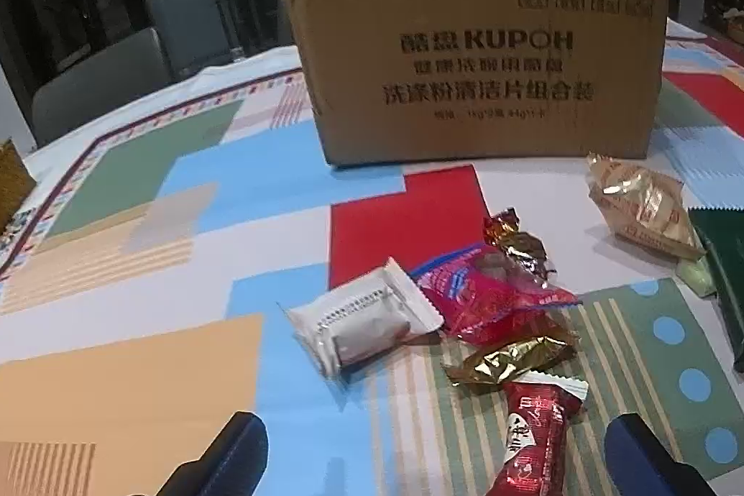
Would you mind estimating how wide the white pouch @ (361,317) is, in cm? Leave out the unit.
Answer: 3.5
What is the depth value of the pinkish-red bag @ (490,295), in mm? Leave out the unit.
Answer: 180
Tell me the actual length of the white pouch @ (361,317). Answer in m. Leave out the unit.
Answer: 0.058
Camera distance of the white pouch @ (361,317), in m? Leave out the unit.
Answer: 0.186
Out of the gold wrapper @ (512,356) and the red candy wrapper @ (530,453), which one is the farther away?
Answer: gold wrapper
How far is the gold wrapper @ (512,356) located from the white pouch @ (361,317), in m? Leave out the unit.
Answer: 0.065
